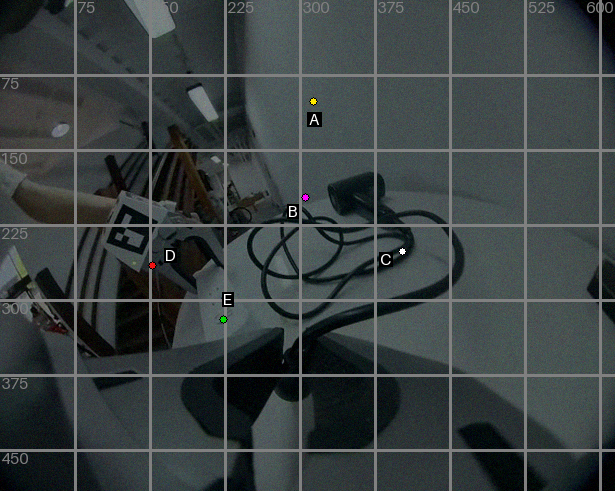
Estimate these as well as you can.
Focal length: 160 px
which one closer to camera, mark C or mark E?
Mark E
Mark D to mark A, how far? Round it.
32 inches
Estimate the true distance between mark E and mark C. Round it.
8 inches
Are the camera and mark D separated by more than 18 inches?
No
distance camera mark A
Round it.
23 inches
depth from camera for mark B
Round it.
58 inches
